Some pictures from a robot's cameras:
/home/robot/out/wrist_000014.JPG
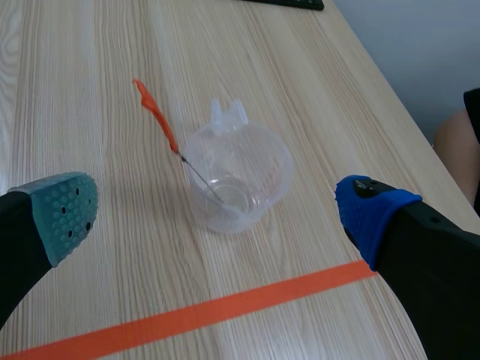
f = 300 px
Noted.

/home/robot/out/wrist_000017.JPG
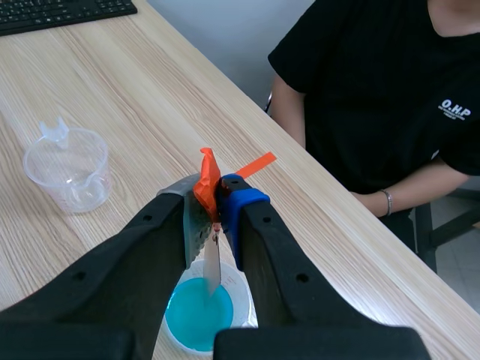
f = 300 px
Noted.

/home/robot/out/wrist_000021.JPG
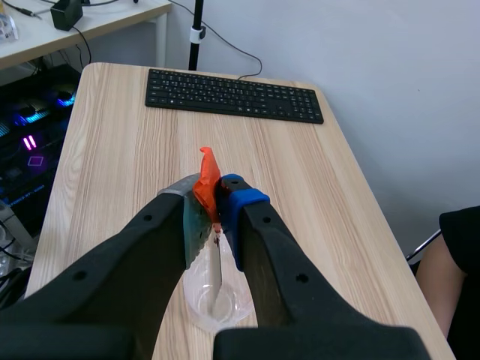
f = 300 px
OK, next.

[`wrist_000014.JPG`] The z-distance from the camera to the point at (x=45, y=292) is 24.2 cm.
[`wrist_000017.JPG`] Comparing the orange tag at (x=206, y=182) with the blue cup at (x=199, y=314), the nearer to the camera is the orange tag.
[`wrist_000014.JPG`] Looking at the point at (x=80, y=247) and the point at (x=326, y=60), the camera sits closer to the point at (x=80, y=247).
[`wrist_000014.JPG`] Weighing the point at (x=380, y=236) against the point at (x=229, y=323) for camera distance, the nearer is the point at (x=380, y=236).
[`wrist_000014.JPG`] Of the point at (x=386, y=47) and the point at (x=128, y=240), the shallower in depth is the point at (x=128, y=240).
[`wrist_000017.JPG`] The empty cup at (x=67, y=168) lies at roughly 43.6 cm from the camera.
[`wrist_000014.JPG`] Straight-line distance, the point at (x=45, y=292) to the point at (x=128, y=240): 7.6 cm.
